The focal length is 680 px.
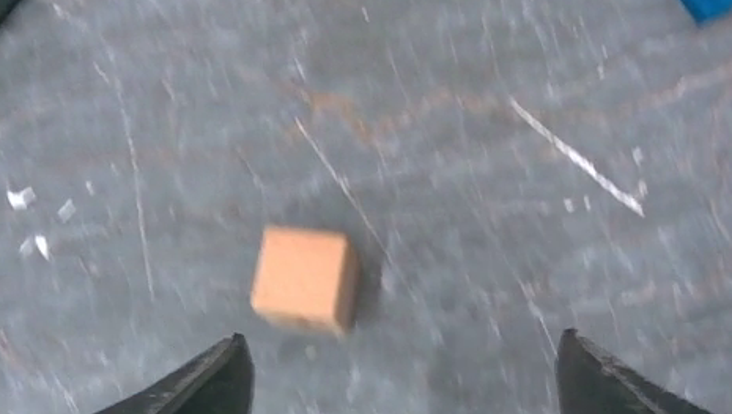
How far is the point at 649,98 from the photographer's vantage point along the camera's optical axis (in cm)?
27.4

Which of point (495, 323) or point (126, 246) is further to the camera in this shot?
point (126, 246)

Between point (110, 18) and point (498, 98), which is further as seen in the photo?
point (110, 18)

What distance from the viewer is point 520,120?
278 mm

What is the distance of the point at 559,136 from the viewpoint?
10.76 inches

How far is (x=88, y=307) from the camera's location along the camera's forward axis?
27.5cm

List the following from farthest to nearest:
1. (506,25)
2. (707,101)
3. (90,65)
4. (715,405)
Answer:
(90,65), (506,25), (707,101), (715,405)

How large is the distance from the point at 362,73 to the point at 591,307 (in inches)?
5.32

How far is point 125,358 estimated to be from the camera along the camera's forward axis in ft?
0.870

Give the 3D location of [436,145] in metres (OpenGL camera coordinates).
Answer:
(0.029, 0.024, -0.279)

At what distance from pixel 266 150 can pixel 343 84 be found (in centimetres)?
4.3

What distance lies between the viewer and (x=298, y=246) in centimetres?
24.0

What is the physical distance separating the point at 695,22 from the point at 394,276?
0.542ft

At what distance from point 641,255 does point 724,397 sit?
59mm

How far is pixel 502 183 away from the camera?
0.269 meters

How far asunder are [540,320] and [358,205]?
85mm

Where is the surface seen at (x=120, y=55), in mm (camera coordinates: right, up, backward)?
(-107, 66, -315)

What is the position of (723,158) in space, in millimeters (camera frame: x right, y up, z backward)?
(141, 19, -261)

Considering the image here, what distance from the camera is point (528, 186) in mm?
268

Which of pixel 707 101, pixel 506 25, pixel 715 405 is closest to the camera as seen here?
pixel 715 405

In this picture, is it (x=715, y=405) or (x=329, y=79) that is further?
(x=329, y=79)

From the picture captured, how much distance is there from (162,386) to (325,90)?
0.200 meters

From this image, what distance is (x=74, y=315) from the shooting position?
27.4 centimetres
